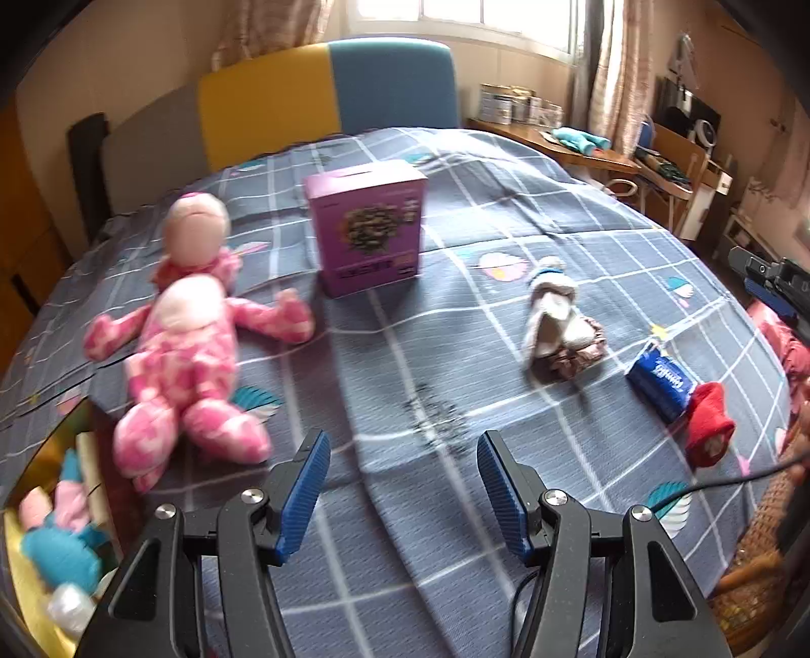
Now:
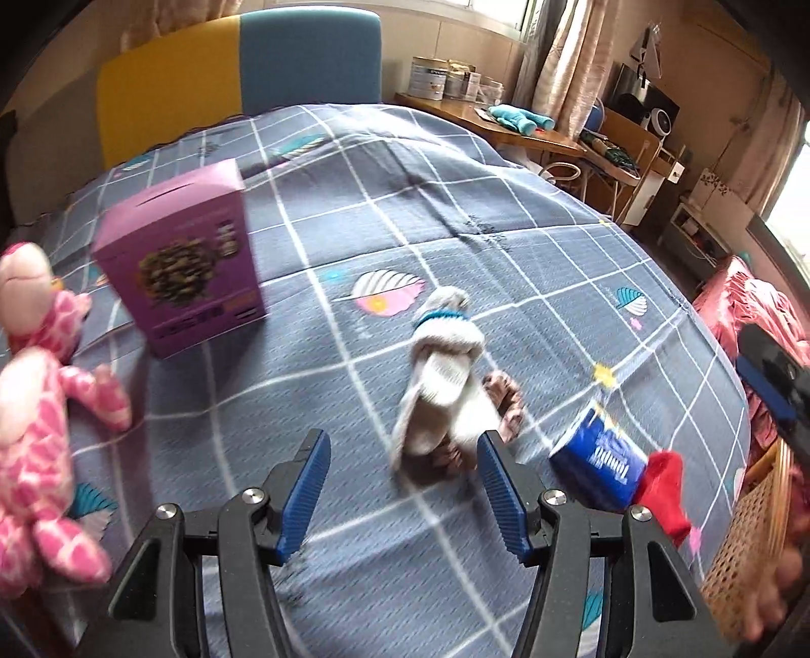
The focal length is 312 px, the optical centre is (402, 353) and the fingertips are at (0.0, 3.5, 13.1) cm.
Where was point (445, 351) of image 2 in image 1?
[554, 292]
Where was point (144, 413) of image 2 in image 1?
[325, 328]
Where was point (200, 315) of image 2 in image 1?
[376, 264]
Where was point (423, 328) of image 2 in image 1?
[539, 279]
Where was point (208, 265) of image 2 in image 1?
[394, 226]
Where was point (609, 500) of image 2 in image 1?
[670, 404]
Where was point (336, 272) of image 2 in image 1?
[465, 251]
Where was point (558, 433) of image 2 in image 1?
[630, 362]
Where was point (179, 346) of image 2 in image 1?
[349, 290]
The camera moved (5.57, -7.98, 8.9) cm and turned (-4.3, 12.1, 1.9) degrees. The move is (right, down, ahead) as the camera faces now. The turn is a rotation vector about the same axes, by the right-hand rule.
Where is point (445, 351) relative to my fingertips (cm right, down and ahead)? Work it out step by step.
Match in image 1: (554, 292)
Lens distortion: too large to triangulate
Depth by eye ≈ 18.9 cm
Right of the camera = (x − centre x) × depth ÷ focal length = (445 − 402) × 18.9 ÷ 312 = 2.6 cm
Down from the camera = (y − centre y) × depth ÷ focal length = (351 − 353) × 18.9 ÷ 312 = -0.1 cm
Offset = (right, down, depth) − fingertips = (2.6, -0.1, 18.9) − (0.0, 3.5, 13.1) = (2.6, -3.6, 5.8) cm
Would the fingertips close on that exact spot? no
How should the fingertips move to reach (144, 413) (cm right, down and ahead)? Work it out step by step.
Match in image 1: (325, 328)
Lens distortion: too large to triangulate
Depth by eye ≈ 16.2 cm
Right of the camera ≈ -18.3 cm
Down from the camera ≈ 4.3 cm
Offset = (right, down, depth) − fingertips = (-18.3, 4.3, 16.2) − (0.0, 3.5, 13.1) = (-18.3, 0.8, 3.1) cm
Would the fingertips close on that exact spot? no
